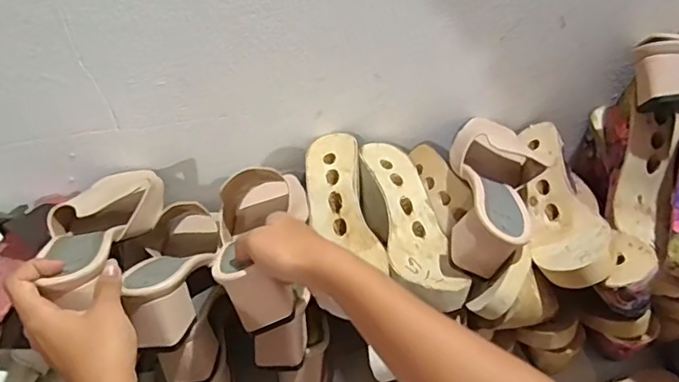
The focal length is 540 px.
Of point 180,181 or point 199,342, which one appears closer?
point 199,342

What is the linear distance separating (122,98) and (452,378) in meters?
0.431

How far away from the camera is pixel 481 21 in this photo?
57.2 centimetres

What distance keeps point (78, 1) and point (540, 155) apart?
511 millimetres

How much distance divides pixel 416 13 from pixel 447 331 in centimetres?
33.9

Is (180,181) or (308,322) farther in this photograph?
(180,181)

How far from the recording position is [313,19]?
1.759ft

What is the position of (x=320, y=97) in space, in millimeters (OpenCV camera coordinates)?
(-22, -105, 604)

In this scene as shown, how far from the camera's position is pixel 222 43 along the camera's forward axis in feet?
1.756

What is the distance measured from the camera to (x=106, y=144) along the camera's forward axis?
598 millimetres

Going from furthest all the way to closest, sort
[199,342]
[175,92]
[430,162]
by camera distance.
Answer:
[430,162] → [175,92] → [199,342]

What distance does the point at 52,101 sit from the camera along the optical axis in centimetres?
55.3

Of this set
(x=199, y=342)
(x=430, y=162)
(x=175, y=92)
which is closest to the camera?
(x=199, y=342)

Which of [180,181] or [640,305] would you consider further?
[180,181]

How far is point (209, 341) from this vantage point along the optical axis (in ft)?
1.714

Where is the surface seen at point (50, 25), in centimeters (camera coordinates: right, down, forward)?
(-26.8, -15.3, 49.9)

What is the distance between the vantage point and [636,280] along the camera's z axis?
49.6 cm

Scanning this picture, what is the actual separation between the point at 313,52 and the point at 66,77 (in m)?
0.249

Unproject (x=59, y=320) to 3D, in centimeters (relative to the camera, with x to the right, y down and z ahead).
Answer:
(-19.5, 9.0, 37.5)

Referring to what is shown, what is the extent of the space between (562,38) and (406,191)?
0.244 meters

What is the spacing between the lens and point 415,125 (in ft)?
2.126

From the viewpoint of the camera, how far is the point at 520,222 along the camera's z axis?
493 mm

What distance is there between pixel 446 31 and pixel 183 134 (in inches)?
12.27
